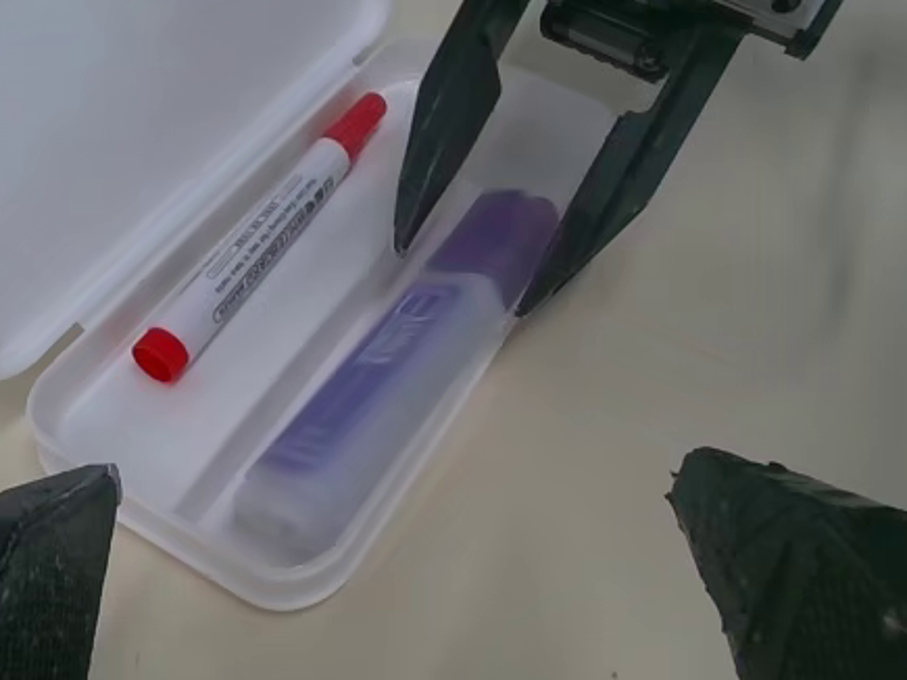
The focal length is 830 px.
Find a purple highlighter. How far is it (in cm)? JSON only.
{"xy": [320, 470], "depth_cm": 18.7}
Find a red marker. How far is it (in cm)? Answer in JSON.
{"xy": [232, 272], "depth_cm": 22.8}
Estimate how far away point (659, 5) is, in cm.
19.8
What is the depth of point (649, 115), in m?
0.199
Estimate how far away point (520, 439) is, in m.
0.216
